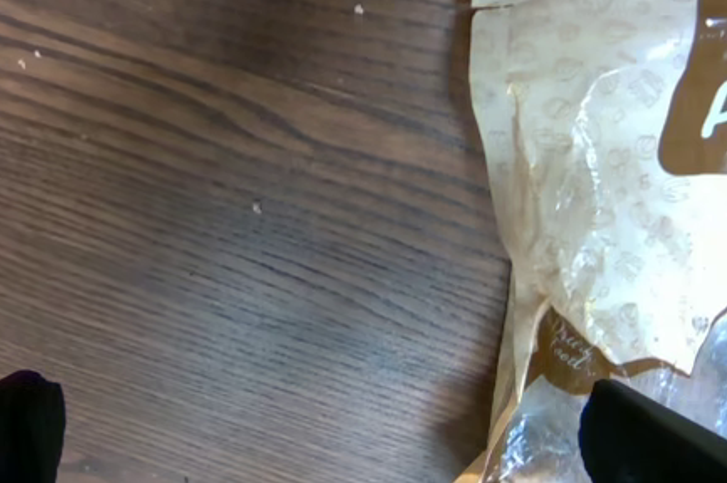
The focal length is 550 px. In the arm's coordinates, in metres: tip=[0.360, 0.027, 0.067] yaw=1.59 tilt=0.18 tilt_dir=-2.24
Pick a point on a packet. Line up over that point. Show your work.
Packet: pixel (662, 59)
Spot straight below the gripper: (345, 241)
Error right in the picture ≈ 0.067 m
Error up in the picture ≈ 0.057 m
Picture right, in the arm's axes = (cos(yaw), sin(yaw)) = (cos(1.59), sin(1.59)) = (-0.019, 1.000)
Picture up, in the arm's axes = (-sin(yaw), cos(yaw)) = (-1.000, -0.019)
Move = error right × picture right + error up × picture up = 0.067 × (-0.019, 1.000) + 0.057 × (-1.000, -0.019) = (-0.058, 0.066) m
Target = tip + move = (0.360, 0.027) + (-0.058, 0.066) = (0.302, 0.093) m
Length of the move = √((-0.058)² + 0.066²) = 0.088 m
Lined up before the move (within 0.02 m)? 0.088 ≥ 0.02, so no
